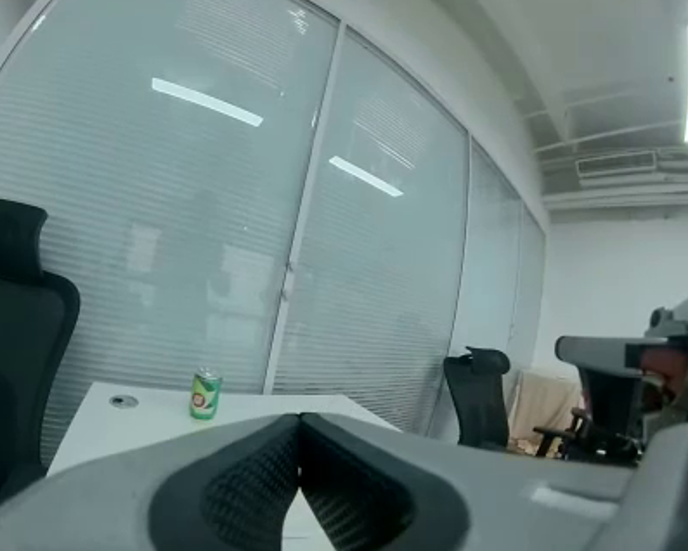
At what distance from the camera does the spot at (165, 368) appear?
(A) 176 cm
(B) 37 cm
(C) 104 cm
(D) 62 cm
D
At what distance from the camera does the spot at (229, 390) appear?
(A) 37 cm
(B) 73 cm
B
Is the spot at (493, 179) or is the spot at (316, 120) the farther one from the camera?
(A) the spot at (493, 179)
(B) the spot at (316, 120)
A
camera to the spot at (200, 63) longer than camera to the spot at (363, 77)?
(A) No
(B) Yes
A
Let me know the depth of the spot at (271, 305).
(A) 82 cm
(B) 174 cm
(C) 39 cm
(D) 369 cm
A
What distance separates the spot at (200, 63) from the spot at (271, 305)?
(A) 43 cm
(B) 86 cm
B
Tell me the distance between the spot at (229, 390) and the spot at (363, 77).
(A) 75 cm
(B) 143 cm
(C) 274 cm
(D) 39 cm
B
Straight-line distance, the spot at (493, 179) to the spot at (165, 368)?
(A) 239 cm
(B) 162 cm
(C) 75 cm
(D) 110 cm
A
